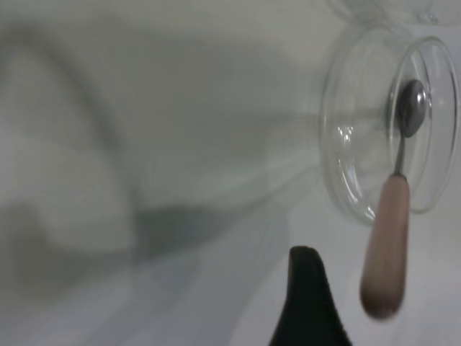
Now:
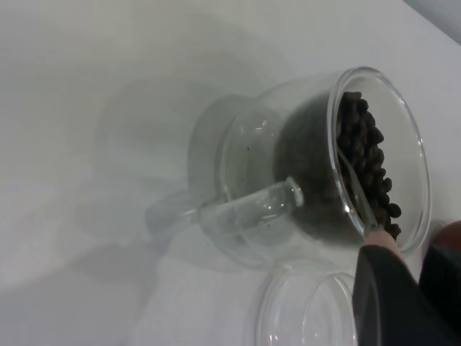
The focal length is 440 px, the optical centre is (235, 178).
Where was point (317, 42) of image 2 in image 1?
out of view
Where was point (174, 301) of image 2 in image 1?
[240, 31]
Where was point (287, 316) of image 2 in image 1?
[359, 98]
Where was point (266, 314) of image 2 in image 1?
[339, 88]
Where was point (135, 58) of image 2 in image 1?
out of view
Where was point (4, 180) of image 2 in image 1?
out of view
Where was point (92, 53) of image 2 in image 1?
out of view
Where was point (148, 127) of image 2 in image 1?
out of view
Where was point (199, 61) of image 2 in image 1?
out of view
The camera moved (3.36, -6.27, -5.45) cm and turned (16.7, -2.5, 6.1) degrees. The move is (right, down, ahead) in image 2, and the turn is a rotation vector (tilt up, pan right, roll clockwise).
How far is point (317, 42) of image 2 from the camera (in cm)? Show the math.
Match in image 1: out of view, so can't triangulate
Depth by eye ≈ 33.4 cm
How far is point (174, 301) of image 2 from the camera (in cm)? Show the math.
Match in image 1: (240, 31)
Lens distortion: small
With the camera's turn undone = (240, 31) rotated by (-16.7, 2.5, -6.1) degrees = (250, 163)
Disparity in y = 163 − 301 = -138 px
Pixels from centre = 163 − 178 = -15 px
Depth = (focal length × move down − pixels from centre × move ahead) ÷ disparity = (440 × (-6.27) − (-15) × (-5.45)) ÷ (-138) = (-2758.8 − 81.75) ÷ (-138) = -2840.55 ÷ (-138) = 20.6 cm
